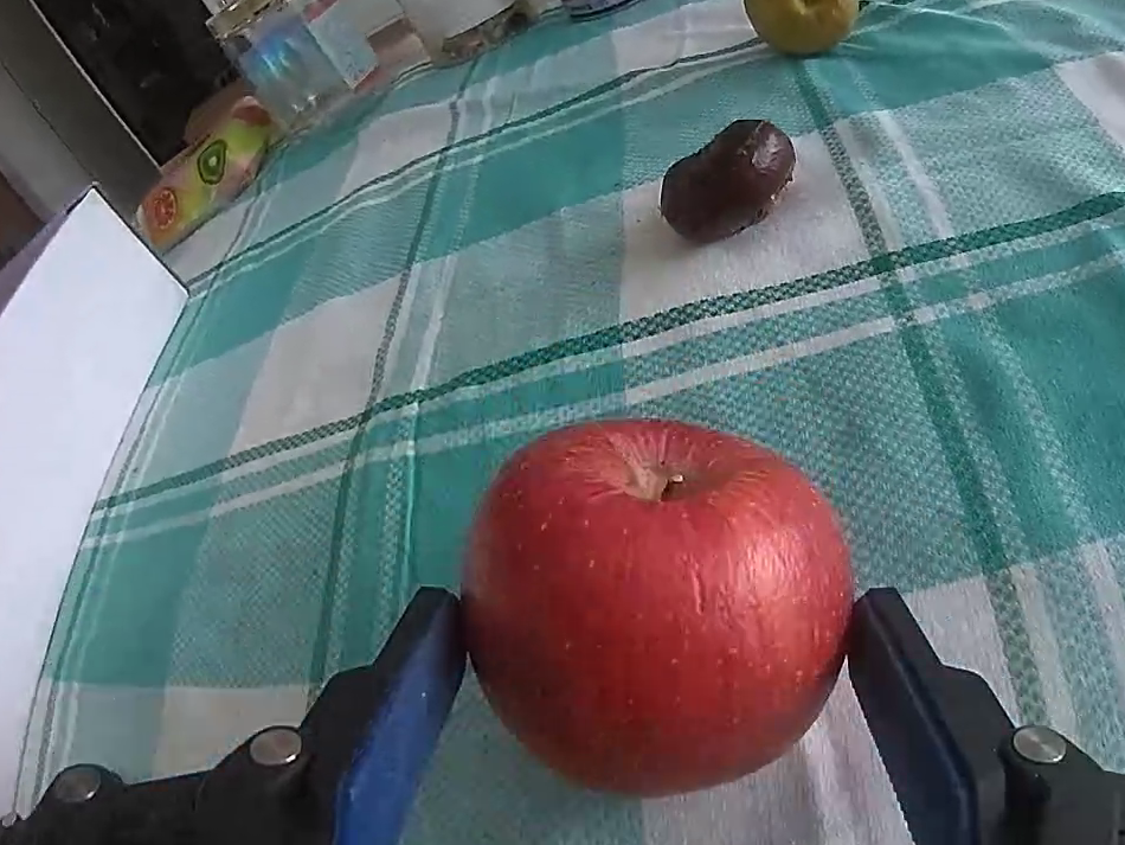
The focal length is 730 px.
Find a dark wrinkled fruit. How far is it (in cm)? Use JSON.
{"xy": [731, 183], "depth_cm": 20.4}
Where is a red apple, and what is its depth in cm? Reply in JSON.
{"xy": [657, 578], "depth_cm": 9.3}
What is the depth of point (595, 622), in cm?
9.3
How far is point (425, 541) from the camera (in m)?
0.20
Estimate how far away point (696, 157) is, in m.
0.21
